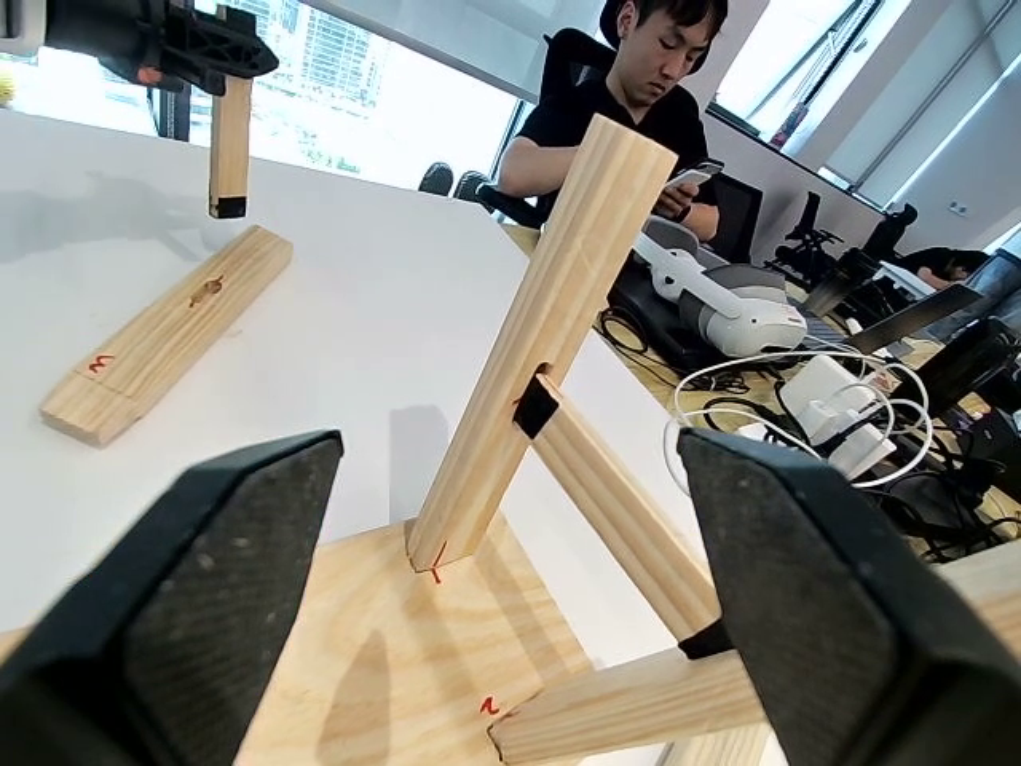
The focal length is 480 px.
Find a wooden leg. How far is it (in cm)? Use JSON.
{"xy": [618, 174], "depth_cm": 17.4}
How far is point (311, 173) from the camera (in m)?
0.56
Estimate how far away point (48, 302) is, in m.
0.29
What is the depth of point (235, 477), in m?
0.07
